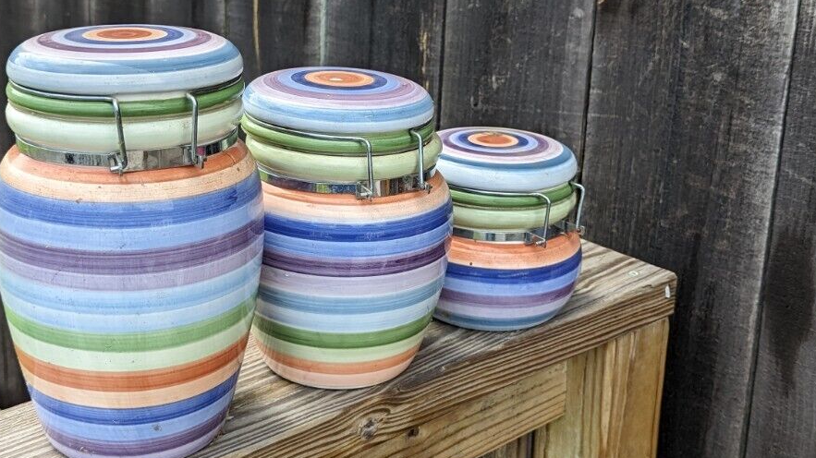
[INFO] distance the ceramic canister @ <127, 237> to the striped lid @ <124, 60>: 9.0cm
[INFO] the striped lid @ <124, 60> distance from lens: 70.4cm
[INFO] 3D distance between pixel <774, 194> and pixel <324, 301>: 38.4cm
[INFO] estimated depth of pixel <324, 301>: 81.0cm
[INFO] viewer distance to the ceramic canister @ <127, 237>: 69.5cm
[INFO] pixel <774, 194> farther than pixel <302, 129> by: 19.8cm
